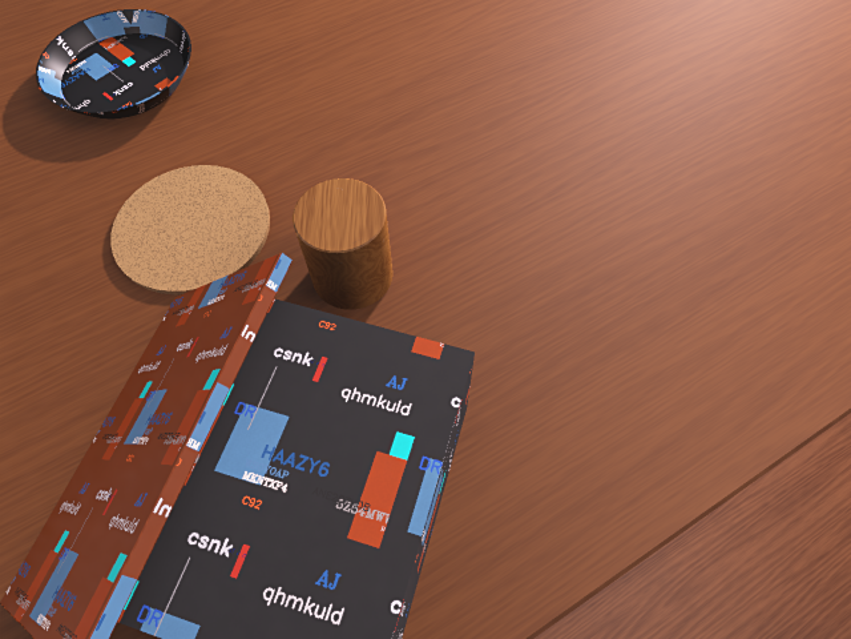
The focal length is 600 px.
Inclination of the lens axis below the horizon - 62 degrees
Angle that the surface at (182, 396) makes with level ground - 43 degrees
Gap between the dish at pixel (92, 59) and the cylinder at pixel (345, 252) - 6 inches
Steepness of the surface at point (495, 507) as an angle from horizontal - 0 degrees
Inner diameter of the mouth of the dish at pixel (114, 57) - 4 inches
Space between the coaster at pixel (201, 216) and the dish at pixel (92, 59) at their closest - 2 inches
